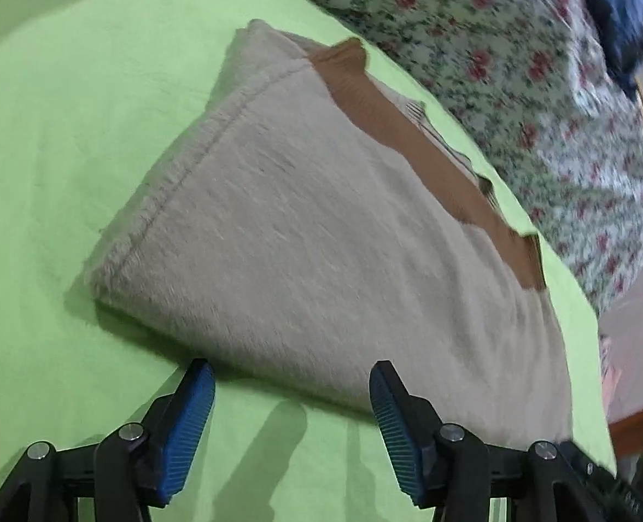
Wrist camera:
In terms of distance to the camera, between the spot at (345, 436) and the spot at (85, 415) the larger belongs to the spot at (345, 436).
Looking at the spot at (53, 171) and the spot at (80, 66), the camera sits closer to the spot at (53, 171).
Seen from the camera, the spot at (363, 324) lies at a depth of 15 cm.
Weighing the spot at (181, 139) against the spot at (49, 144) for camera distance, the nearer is the spot at (49, 144).
